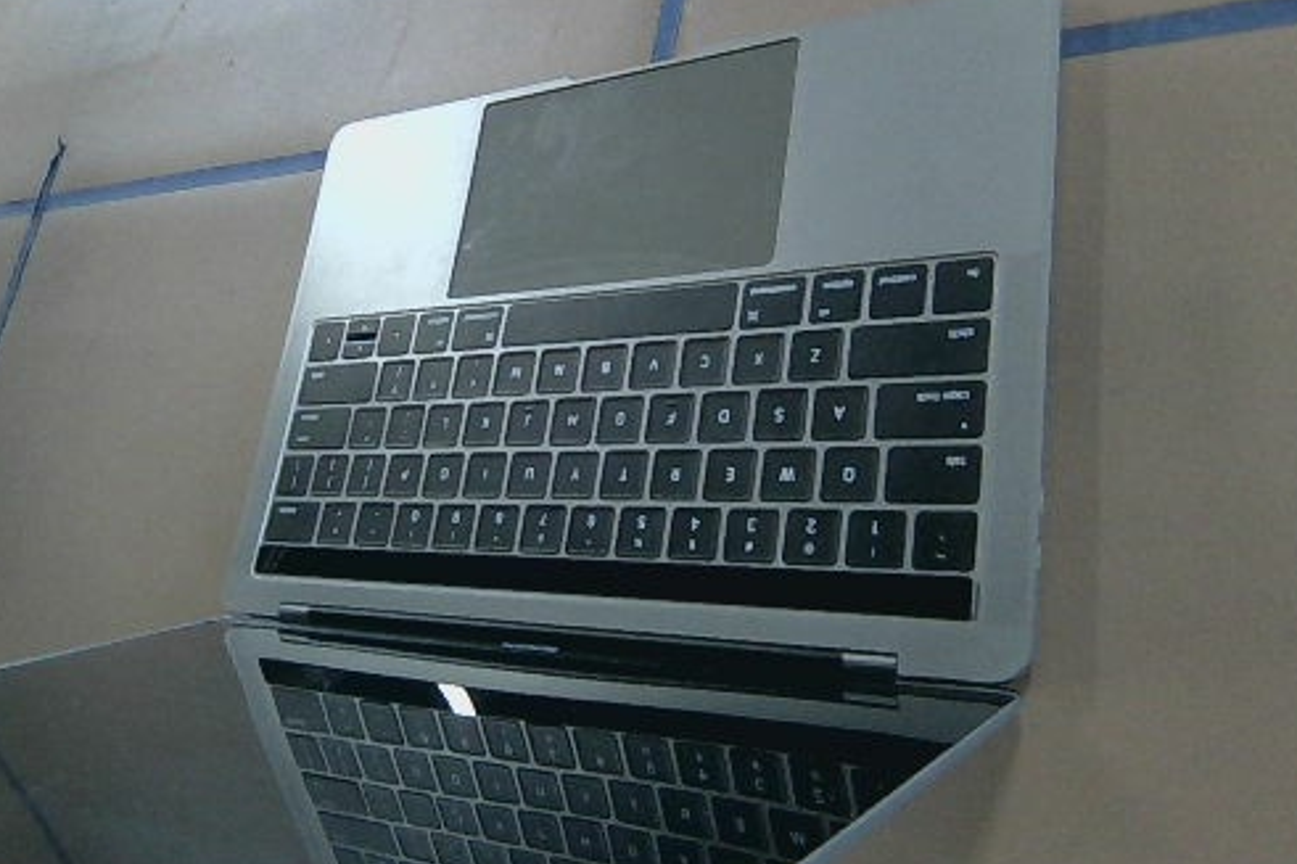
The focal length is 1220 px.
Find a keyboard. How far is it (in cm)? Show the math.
Position in the image: (656, 439)
Opposite edges: (615, 592), (634, 291)
Span in the image = √((634 − 615)² + (592 − 291)²) = 302 px
Real span ≈ 10.2 cm
Depth = focal length × real span ÷ span in the image = 1220 × 10.2 ÷ 302 = 41.2 cm
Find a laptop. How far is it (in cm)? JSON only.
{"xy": [637, 561], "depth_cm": 37.7}
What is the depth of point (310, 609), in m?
0.447
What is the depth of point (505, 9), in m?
0.514
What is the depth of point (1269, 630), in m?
0.285
